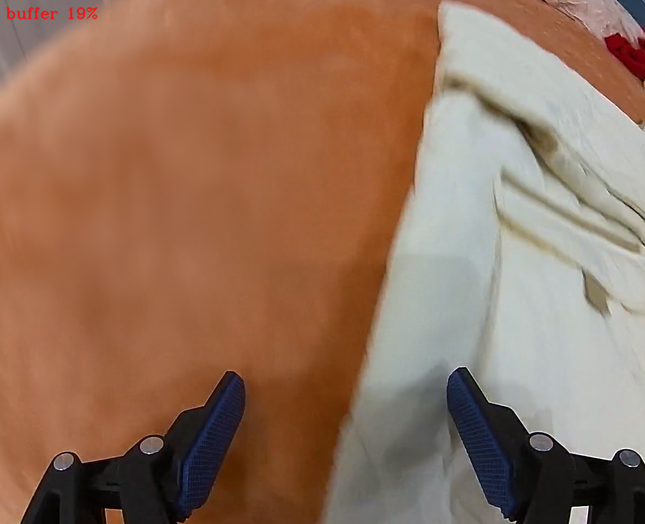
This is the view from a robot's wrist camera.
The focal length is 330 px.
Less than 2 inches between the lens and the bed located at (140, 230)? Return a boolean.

false

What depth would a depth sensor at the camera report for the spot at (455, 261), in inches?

5.3 inches

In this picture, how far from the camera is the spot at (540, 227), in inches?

6.2 inches

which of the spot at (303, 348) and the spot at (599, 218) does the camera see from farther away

the spot at (599, 218)

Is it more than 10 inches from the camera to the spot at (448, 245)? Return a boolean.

false

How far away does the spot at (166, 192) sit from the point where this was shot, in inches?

6.0 inches

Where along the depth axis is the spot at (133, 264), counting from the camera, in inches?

5.3 inches

